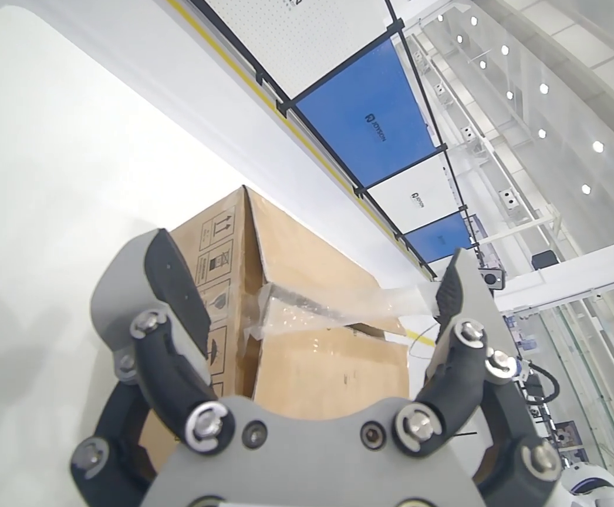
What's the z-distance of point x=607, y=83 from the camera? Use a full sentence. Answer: Point x=607, y=83 is at a depth of 4.27 m.
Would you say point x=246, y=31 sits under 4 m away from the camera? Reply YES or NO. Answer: YES
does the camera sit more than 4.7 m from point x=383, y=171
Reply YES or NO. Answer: NO
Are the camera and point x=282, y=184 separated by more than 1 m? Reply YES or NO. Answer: YES
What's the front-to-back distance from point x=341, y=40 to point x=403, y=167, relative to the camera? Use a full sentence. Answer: Compared with point x=341, y=40, point x=403, y=167 is farther from the lens by 1.19 m.
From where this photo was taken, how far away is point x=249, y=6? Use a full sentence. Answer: From where the picture was taken, point x=249, y=6 is about 1.77 m away.
